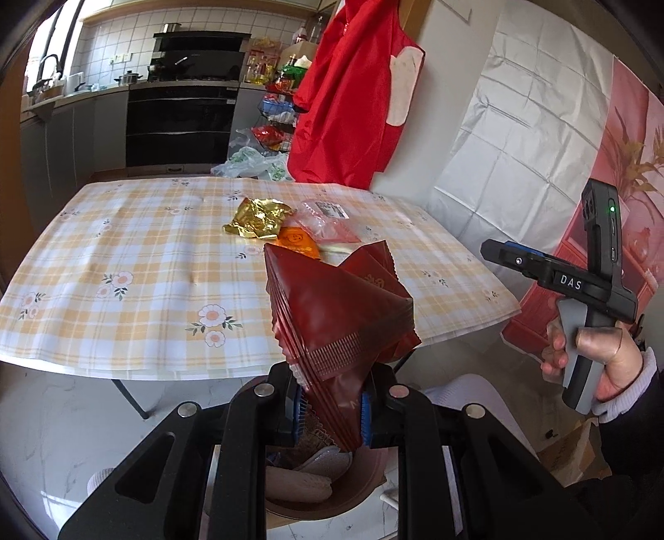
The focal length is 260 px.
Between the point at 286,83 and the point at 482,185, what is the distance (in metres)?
1.152

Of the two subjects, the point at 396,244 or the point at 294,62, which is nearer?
the point at 396,244

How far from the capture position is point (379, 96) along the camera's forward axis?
0.604 m

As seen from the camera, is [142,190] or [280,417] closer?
[280,417]

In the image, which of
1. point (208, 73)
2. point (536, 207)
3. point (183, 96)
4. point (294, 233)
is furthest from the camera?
point (208, 73)

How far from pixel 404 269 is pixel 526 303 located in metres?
0.729

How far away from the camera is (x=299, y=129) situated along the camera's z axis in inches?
34.40

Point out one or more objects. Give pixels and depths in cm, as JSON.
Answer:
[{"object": "dark red wrapper", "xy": [332, 320], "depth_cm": 8.5}]

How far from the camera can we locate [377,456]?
326 millimetres

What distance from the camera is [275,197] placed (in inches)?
24.81

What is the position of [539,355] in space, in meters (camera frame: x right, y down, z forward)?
(0.994, 0.376, 0.864)

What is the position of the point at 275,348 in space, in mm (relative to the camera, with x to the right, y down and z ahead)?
(-69, 91, 306)

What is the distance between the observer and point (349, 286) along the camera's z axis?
0.096 m

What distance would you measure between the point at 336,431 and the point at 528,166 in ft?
3.405

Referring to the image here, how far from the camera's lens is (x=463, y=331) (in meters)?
0.439

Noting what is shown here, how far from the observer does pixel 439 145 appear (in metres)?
0.818

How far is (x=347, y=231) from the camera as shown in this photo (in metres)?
0.580

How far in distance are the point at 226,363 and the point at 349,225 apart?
0.445m
